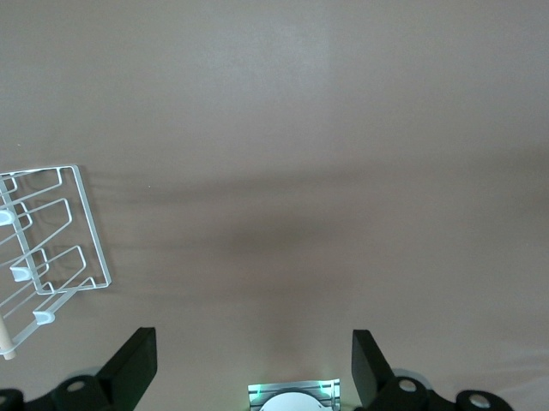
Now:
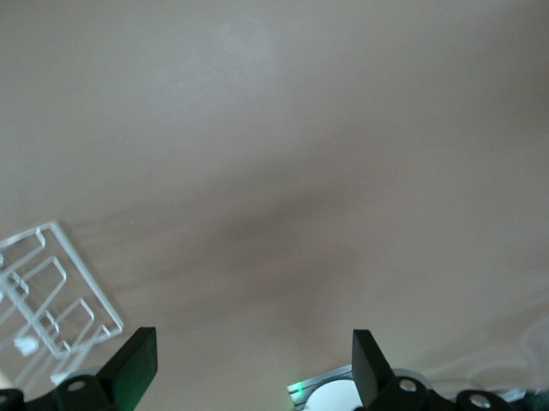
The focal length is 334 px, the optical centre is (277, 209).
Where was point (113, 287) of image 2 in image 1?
[112, 243]
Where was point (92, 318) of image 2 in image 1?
[83, 266]
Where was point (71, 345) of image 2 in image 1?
[56, 288]
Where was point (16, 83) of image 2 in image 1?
[82, 26]
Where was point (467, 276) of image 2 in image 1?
[449, 326]
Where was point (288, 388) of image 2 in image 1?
[249, 387]
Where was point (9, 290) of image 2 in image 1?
[13, 218]
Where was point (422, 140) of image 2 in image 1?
[443, 187]
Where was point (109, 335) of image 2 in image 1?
[94, 286]
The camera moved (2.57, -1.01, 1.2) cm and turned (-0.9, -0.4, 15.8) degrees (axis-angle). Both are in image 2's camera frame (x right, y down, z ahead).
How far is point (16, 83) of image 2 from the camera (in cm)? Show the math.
In image 1: (82, 26)
Lens distortion: small
Corrected for the turn = (82, 26) rotated by (0.9, 0.4, -15.8) degrees = (40, 80)
Parallax in x = 40 − 16 = 24 px
Pixels from centre = 40 − 277 = -237 px
Depth = (focal length × move right − pixels from centre × move ahead) / parallax = (334 × 2.57 − (-237) × 1.2) / 24 = (858.38 − (-284.4)) / 24 = 1142.78 / 24 = 47.6 cm
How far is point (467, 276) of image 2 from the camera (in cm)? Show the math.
In image 1: (449, 326)
Lens distortion: small
Corrected for the turn = (449, 326) rotated by (0.9, 0.4, -15.8) degrees = (476, 269)
Parallax in x = 476 − 467 = 9 px, too small to triangulate
Depth by eye ≈ 66.3 cm
